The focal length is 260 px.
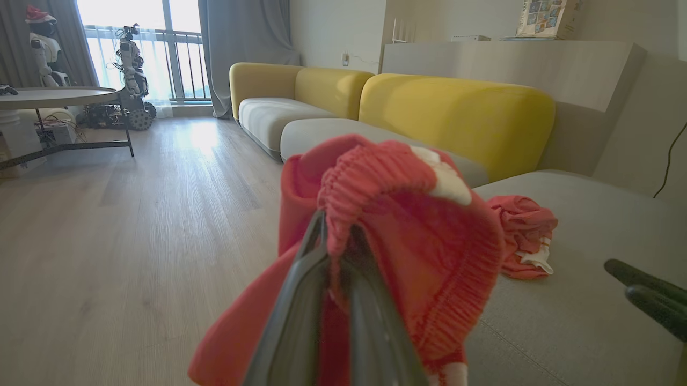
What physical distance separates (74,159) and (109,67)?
1570mm

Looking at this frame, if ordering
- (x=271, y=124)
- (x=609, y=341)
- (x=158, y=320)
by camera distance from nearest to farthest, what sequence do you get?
(x=609, y=341) → (x=158, y=320) → (x=271, y=124)

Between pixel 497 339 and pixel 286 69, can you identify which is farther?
pixel 286 69

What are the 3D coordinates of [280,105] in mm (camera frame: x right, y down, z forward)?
(-494, -647, 2148)

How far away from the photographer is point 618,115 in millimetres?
1111

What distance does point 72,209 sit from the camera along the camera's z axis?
4.038ft

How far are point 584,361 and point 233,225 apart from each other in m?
1.188

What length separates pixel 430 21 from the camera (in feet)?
6.838

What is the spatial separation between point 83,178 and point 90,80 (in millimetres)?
1824

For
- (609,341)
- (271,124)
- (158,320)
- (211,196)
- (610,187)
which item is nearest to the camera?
(609,341)

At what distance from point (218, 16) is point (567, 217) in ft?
12.666

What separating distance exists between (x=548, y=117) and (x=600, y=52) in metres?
0.312

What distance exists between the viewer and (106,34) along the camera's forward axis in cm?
271.6

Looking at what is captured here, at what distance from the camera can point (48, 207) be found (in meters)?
1.225

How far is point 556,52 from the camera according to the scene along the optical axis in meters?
1.138

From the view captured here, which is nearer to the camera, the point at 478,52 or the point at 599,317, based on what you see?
the point at 599,317

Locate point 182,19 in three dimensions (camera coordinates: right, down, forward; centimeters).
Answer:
(-197.5, -207.4, 321.0)

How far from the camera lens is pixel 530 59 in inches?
48.87

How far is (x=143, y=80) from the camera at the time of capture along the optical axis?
8.805 ft

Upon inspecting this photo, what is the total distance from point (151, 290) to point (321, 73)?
2170 mm

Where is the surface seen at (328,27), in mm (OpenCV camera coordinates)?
(-140, -1708, 2829)

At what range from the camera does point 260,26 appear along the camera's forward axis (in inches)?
131.92

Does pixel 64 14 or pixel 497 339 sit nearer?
pixel 497 339
